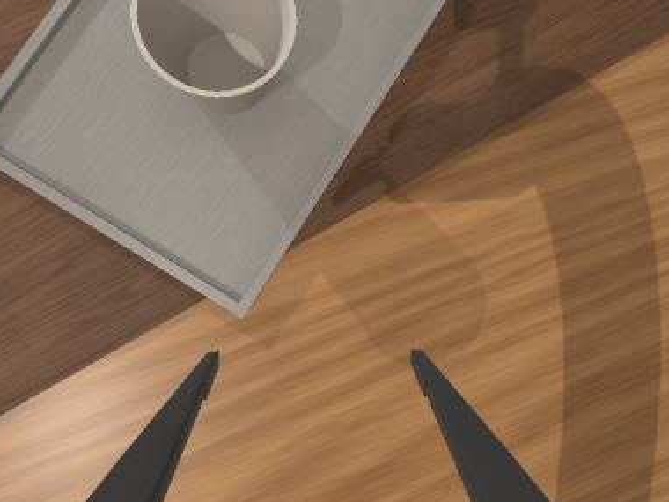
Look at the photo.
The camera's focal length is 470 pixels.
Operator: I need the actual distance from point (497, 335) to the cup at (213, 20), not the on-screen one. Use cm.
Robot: 28.9 centimeters
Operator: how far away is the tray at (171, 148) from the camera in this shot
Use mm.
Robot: 306 millimeters
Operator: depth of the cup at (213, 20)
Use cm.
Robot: 28.8 centimeters
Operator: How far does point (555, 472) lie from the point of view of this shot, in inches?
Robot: 14.3 inches
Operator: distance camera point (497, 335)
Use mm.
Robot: 352 millimeters
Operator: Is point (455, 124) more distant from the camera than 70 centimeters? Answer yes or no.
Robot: No
